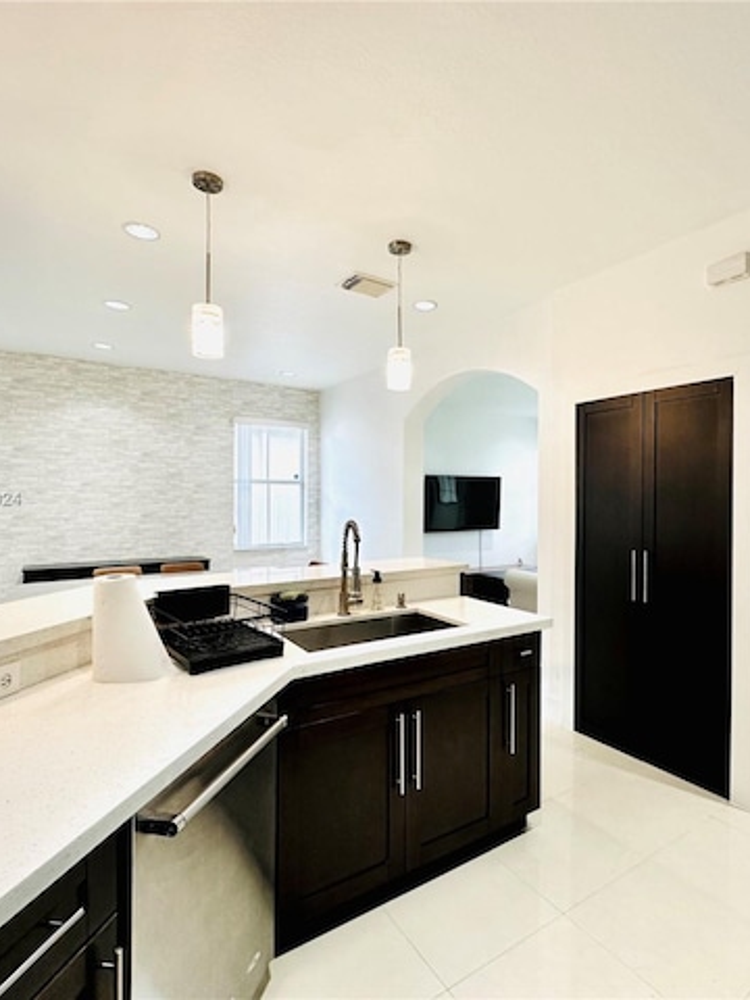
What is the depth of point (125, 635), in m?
1.538
